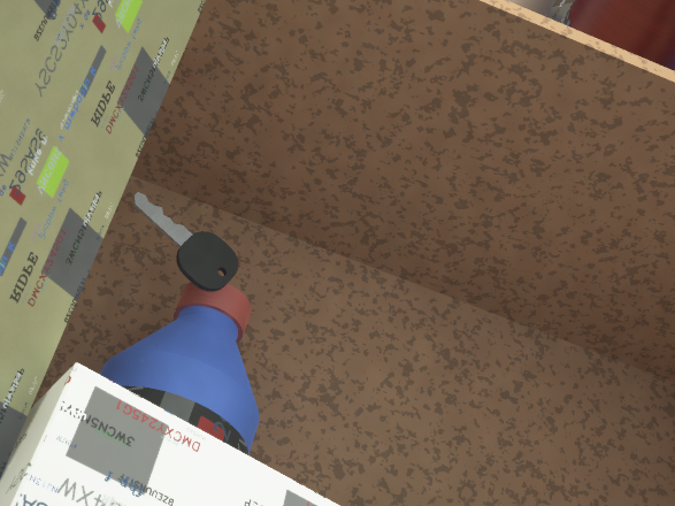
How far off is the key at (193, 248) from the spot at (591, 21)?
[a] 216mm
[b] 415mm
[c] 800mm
a
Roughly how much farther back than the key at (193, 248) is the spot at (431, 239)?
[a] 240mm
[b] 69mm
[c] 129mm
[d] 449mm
b
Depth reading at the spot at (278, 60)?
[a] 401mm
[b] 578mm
a
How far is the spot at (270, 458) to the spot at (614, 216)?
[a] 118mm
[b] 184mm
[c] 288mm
b
